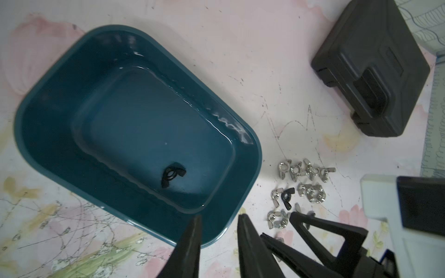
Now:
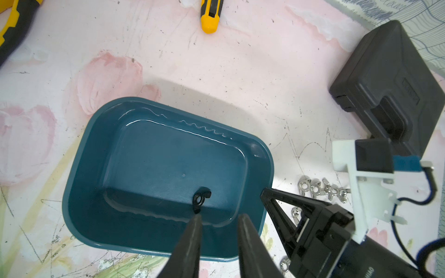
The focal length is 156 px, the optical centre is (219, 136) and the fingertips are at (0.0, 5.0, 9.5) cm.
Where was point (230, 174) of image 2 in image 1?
[211, 160]
